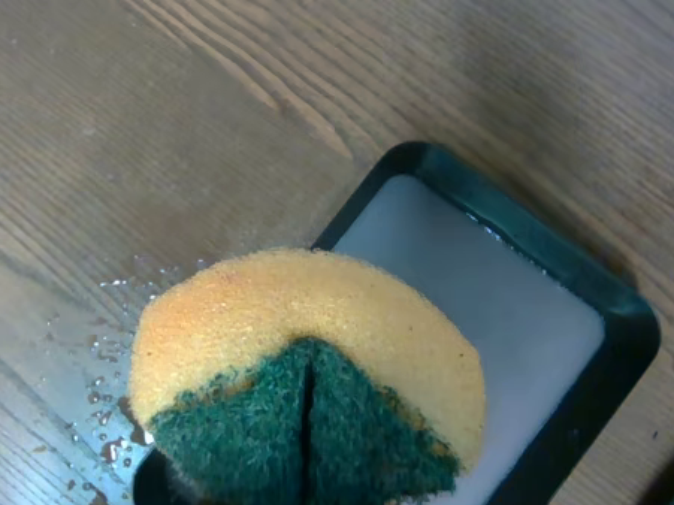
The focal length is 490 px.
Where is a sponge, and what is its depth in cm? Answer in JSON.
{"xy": [308, 401], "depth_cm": 7.1}
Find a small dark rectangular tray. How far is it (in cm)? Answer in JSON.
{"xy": [417, 159], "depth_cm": 29.9}
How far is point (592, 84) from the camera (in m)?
0.32
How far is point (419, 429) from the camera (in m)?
0.07
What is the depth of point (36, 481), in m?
0.31
